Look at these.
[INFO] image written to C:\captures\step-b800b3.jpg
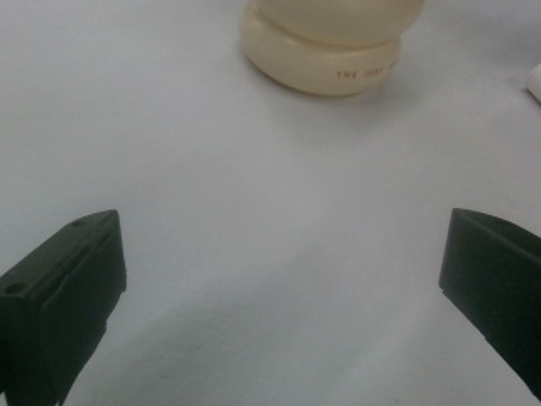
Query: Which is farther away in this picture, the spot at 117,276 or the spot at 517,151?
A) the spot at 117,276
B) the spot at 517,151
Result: B
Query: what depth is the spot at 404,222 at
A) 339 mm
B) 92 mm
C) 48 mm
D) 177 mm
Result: D
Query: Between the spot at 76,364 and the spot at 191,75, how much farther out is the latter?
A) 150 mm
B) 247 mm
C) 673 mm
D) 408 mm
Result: A
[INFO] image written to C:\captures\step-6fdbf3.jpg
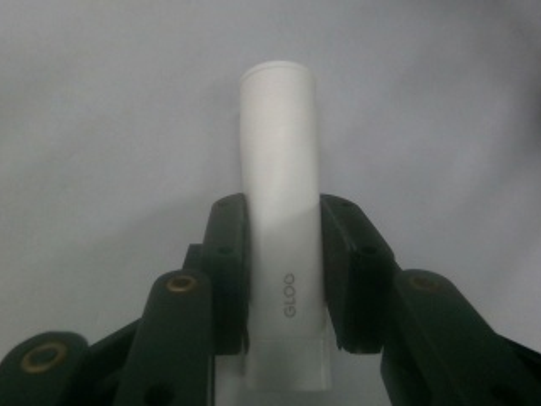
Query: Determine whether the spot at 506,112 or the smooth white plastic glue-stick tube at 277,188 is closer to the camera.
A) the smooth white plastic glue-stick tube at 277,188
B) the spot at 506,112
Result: A
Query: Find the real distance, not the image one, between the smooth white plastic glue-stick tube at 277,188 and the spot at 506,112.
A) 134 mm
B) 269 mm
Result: A
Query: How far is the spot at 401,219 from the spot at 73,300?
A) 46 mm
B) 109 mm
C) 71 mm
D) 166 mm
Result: B
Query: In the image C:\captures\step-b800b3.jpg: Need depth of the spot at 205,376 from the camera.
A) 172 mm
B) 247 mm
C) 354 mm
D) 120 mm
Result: D
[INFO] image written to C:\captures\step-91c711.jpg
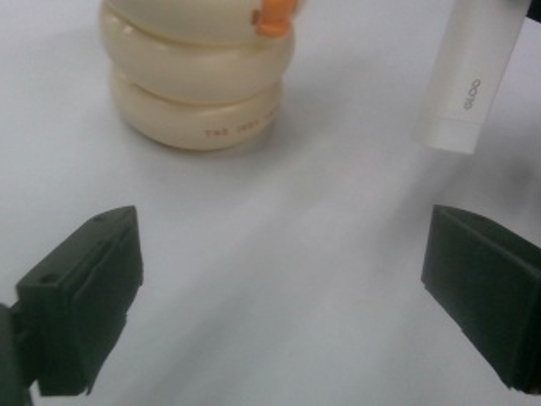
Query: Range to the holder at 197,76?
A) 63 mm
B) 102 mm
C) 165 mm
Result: C
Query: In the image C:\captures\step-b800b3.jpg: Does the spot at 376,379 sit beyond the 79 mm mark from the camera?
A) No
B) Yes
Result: B
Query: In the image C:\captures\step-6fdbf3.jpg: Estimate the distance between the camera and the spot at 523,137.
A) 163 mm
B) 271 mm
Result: A
